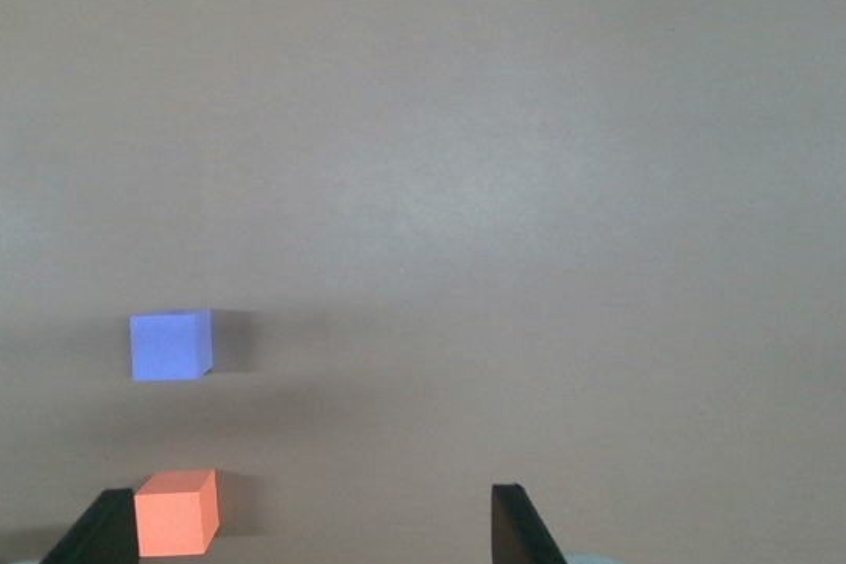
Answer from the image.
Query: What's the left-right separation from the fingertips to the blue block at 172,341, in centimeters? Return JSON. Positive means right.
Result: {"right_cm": -15.3}
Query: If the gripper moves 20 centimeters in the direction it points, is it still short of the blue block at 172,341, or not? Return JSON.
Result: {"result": true}
